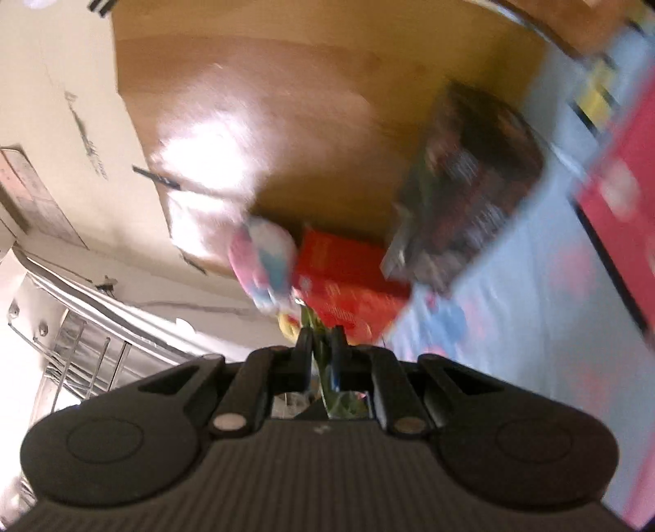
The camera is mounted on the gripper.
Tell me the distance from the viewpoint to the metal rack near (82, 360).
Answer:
194.8 cm
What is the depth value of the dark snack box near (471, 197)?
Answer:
21.0 cm
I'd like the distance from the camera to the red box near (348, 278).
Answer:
48.6 cm
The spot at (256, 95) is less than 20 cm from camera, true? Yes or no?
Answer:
no
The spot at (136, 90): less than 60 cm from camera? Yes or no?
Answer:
yes
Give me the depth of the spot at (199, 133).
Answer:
40.3 cm
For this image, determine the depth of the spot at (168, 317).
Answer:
89.9 cm
